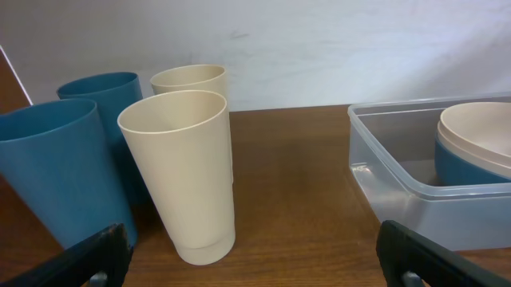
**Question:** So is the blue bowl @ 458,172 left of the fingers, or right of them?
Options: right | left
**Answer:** right

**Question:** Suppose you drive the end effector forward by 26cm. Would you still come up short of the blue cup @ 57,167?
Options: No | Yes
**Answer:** No

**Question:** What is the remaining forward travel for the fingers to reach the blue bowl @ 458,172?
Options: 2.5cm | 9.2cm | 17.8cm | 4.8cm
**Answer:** 17.8cm

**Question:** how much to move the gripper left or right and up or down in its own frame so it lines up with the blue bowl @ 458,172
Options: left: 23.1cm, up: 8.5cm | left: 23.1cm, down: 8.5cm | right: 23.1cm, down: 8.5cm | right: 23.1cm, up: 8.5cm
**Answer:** right: 23.1cm, down: 8.5cm

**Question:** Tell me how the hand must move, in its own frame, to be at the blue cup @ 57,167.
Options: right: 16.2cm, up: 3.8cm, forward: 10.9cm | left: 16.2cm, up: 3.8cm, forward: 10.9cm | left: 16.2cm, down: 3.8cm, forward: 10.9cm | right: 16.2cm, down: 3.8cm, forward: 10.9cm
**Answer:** left: 16.2cm, down: 3.8cm, forward: 10.9cm

